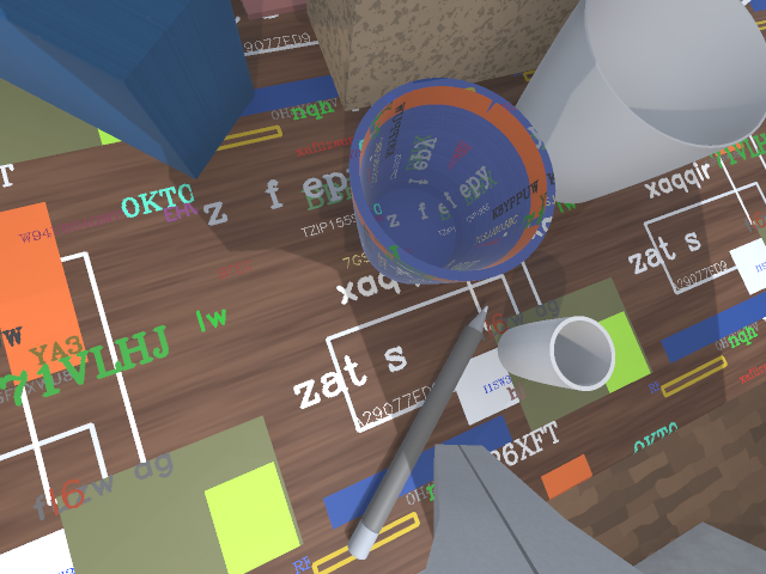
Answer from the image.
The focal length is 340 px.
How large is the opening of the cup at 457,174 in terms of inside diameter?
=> Roughly 3.0 inches.
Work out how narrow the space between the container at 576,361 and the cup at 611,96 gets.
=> Roughly 3.0 inches.
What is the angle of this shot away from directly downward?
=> Roughly 14 degrees.
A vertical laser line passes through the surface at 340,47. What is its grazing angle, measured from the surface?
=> Roughly 0 degrees.
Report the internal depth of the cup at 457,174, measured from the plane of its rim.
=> Roughly 2.7 inches.
